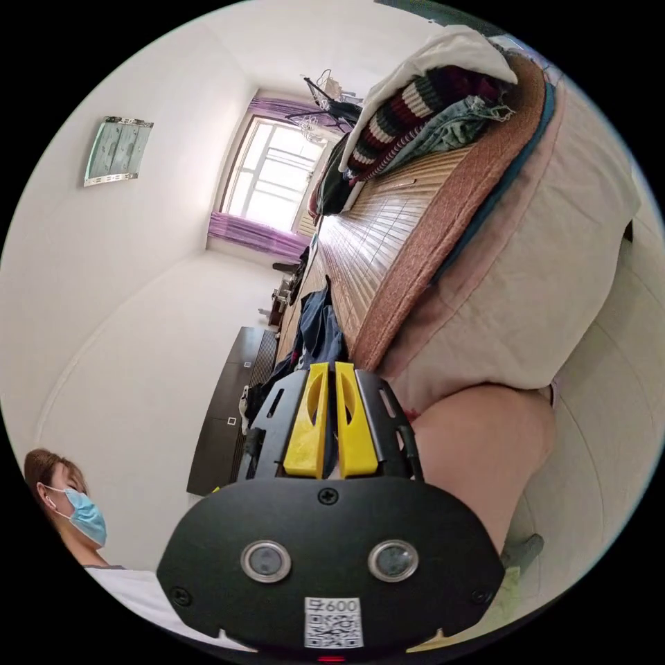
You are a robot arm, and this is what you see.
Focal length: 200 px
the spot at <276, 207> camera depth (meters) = 4.45
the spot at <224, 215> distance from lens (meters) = 4.16
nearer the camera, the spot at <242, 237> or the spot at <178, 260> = spot at <178, 260>
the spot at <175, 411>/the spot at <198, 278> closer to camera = spot at <175, 411>
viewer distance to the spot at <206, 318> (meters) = 3.04
